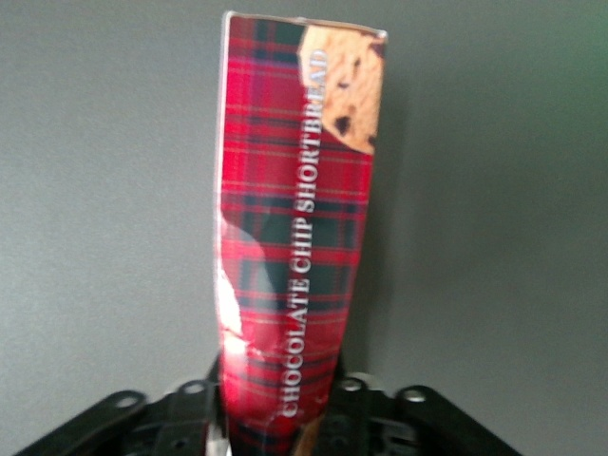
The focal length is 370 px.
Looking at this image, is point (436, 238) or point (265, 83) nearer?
point (265, 83)

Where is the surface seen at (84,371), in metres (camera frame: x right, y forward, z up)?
(-0.115, 0.189, -0.072)

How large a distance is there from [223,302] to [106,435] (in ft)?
0.147

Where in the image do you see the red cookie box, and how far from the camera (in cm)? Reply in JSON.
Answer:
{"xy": [294, 237], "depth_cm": 9.9}

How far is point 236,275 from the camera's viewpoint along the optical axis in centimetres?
10.2

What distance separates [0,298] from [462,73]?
0.250m

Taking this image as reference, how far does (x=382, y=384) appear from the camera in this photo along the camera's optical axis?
7.90 inches

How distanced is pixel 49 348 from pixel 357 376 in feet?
0.532

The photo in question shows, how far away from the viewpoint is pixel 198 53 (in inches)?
6.50

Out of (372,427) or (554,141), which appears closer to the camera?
(372,427)

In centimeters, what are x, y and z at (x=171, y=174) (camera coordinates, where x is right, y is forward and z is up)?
(-6.4, 17.5, 2.8)

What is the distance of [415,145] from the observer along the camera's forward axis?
0.180 metres

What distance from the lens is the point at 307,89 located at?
9.4 centimetres

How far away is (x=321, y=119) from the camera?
0.312ft

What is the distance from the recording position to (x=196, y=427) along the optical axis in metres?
0.090

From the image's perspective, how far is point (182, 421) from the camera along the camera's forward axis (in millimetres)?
93

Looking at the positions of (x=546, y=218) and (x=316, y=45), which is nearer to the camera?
(x=316, y=45)

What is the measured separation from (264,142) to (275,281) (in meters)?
0.037
